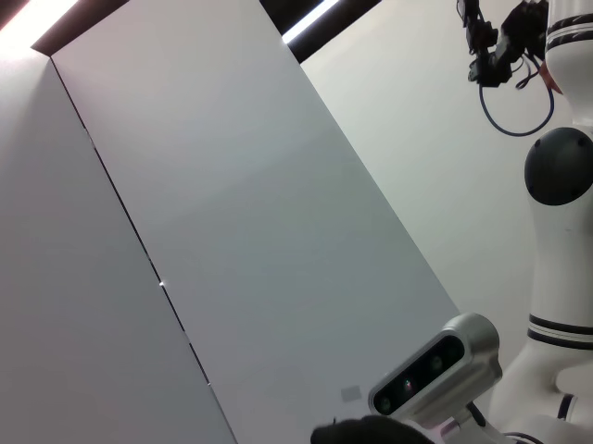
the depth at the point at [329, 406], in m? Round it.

0.87 m.

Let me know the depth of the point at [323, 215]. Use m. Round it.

0.93 m.

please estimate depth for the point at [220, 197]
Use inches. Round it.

39 in.

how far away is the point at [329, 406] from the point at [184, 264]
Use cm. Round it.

35 cm.

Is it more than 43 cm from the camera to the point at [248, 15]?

Yes.

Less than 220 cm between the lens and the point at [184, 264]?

Yes.

